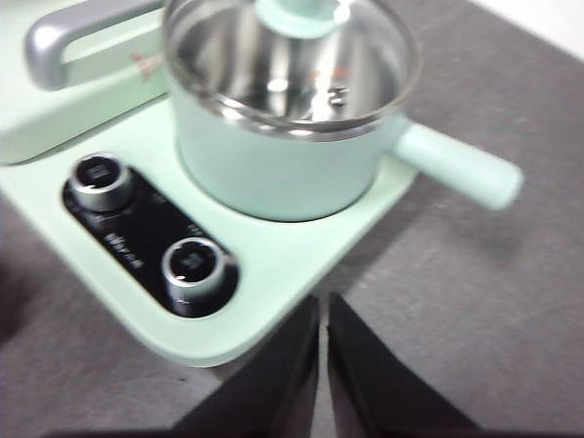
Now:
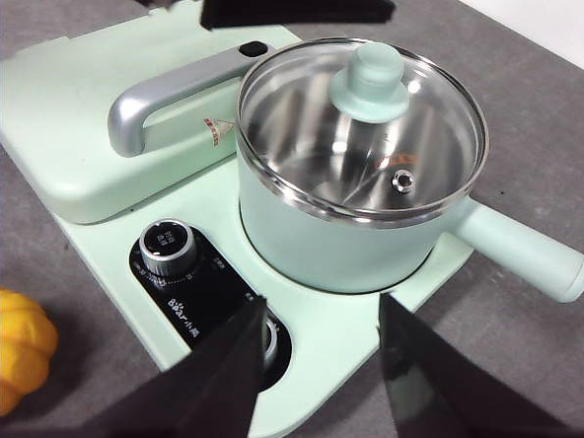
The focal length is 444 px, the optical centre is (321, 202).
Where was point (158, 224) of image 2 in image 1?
[88, 158]
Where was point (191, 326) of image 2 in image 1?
[134, 257]
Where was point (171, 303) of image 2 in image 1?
[110, 237]
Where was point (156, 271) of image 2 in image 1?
[91, 207]
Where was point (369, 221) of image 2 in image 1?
[308, 132]
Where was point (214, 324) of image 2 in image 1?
[157, 253]
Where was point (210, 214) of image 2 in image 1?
[146, 153]
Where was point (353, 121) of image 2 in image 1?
[286, 44]
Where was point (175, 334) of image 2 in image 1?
[117, 268]
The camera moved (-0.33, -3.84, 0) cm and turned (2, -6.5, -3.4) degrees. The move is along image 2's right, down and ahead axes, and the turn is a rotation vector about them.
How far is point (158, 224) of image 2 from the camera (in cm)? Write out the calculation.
Match in image 1: (88, 158)
Lens distortion: small
Without the rotation = (88, 158) rotated by (-2, 6.5, 3.4) degrees = (152, 164)
Disparity in y = 164 − 224 = -60 px
Pixels from centre = 164 − 202 = -38 px
Depth = (focal length × move down − pixels from centre × move ahead) / disparity = (444 × (-3.84) − (-38) × 0) / (-60) = (-1704.96 − 0) / (-60) = -1704.96 / (-60) = 28.4 cm
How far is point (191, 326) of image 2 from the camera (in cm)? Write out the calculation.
Match in image 1: (134, 257)
Lens distortion: small
Without the rotation = (134, 257) rotated by (-2, 6.5, 3.4) degrees = (187, 261)
Disparity in y = 261 − 326 = -65 px
Pixels from centre = 261 − 202 = 59 px
Depth = (focal length × move down − pixels from centre × move ahead) / disparity = (444 × (-3.84) − 59 × 0) / (-65) = (-1704.96 − 0) / (-65) = -1704.96 / (-65) = 26.2 cm
